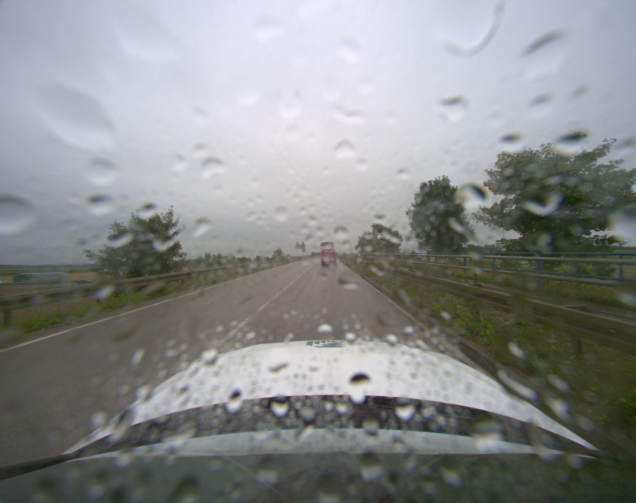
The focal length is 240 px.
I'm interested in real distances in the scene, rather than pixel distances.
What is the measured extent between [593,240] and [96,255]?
23.2 meters

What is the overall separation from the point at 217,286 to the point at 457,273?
1178cm

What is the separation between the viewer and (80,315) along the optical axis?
19.8 feet

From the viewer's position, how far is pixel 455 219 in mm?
18946

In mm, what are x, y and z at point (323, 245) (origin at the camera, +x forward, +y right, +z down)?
(45590, 92, -927)

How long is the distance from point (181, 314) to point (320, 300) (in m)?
3.73

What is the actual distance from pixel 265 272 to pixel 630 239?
18763mm

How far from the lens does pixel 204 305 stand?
6989 millimetres

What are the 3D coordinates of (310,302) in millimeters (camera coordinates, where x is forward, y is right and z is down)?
(7279, -377, 1579)

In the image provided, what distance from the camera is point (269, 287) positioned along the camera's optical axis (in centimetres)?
1030

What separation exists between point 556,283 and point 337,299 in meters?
6.95

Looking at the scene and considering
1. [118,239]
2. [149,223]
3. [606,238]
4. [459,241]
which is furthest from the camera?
[459,241]

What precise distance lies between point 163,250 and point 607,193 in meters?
20.5

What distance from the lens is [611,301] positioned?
5.45 m

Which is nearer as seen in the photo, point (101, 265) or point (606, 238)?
point (606, 238)

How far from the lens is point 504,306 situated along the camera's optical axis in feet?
12.3

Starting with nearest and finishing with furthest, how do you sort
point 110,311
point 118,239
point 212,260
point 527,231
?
point 110,311, point 527,231, point 118,239, point 212,260

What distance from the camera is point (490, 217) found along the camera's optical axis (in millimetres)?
11227

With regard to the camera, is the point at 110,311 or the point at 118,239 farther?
the point at 118,239

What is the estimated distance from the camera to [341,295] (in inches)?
324

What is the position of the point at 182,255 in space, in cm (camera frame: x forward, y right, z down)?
(1592, -934, 36)

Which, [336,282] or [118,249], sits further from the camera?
[118,249]

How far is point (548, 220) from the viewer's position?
9.25 m
